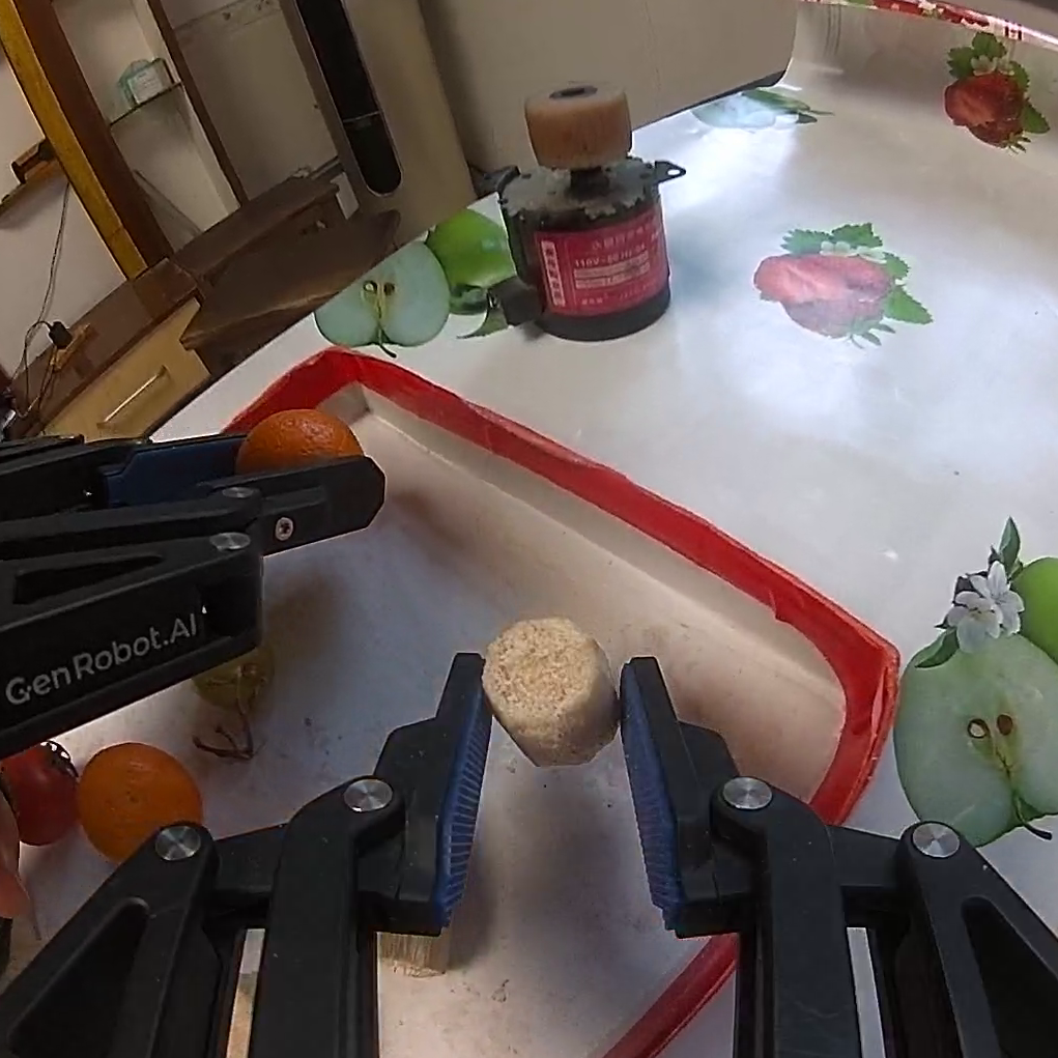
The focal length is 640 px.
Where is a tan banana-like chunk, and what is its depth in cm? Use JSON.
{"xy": [550, 705], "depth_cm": 10.9}
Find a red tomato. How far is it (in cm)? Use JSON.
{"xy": [43, 793], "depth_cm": 13.2}
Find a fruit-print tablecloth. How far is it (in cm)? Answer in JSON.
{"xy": [897, 440], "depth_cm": 17.9}
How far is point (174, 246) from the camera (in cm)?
159.2
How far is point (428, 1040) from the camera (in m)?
0.104
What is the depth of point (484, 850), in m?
0.131
